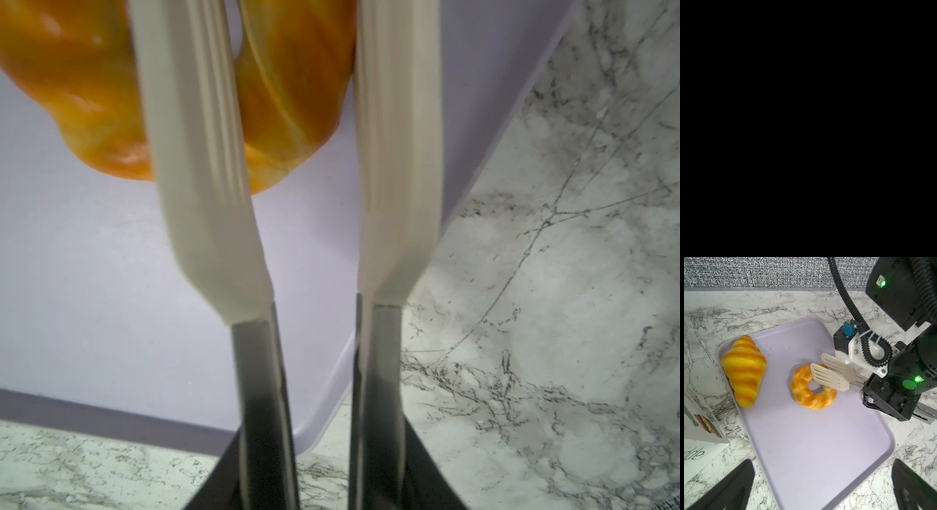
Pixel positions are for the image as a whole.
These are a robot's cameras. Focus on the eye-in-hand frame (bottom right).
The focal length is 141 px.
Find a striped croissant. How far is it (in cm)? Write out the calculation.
Pixel: (744, 370)
Endpoints: (735, 341), (757, 395)
Apparent size = sqrt((757 - 735)^2 + (395 - 341)^2) = 58 px
True size: about 11.4 cm
Distance from the camera = focal length * true size / apparent size = 141 * 11.4 / 58 = 27.7 cm
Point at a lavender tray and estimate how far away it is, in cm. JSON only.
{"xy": [809, 443], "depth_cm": 28.8}
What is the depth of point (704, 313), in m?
0.338
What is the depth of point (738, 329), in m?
0.343
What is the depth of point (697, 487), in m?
0.230
